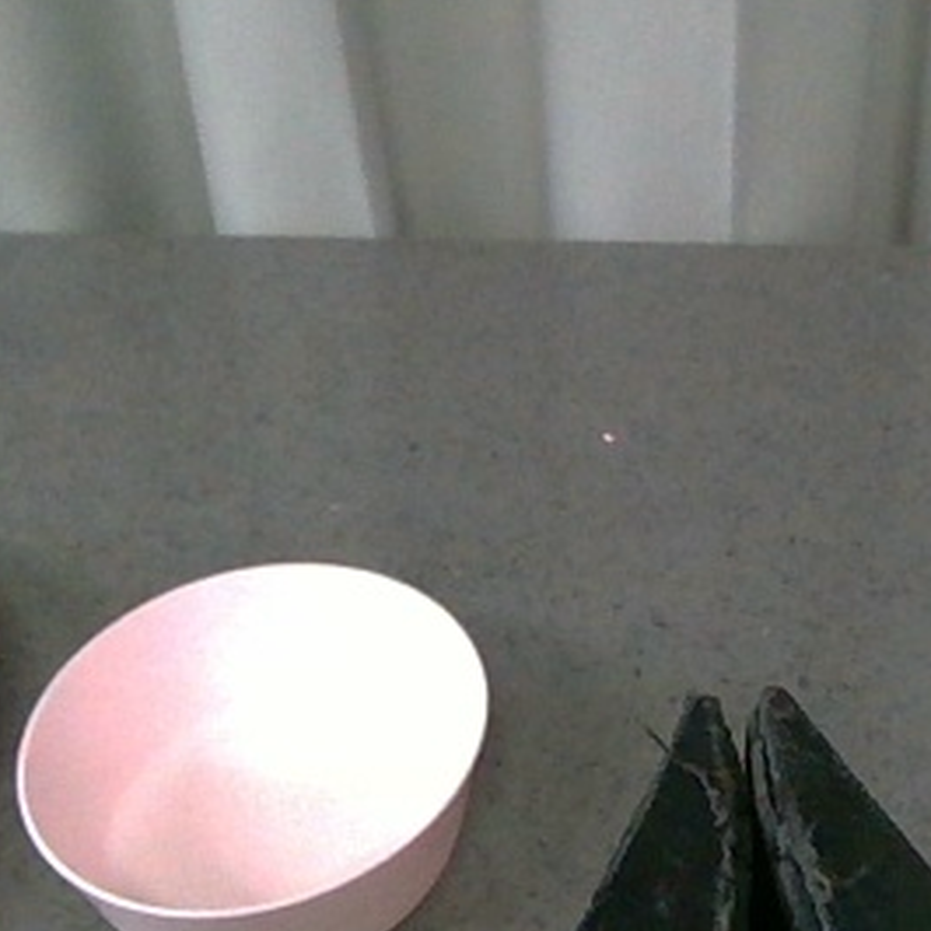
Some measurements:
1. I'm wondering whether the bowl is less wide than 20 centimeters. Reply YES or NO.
YES
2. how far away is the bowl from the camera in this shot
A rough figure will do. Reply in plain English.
Maybe 41 centimeters.
